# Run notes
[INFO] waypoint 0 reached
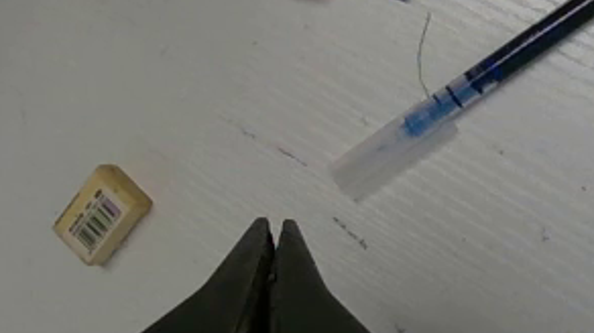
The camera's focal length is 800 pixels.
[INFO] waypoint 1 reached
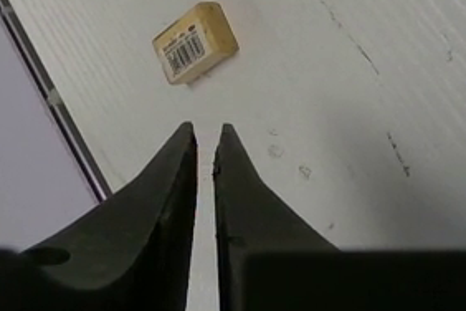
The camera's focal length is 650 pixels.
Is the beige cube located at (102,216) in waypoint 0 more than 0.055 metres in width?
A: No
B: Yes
A
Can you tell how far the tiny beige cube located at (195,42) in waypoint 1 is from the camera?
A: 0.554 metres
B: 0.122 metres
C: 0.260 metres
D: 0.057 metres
C
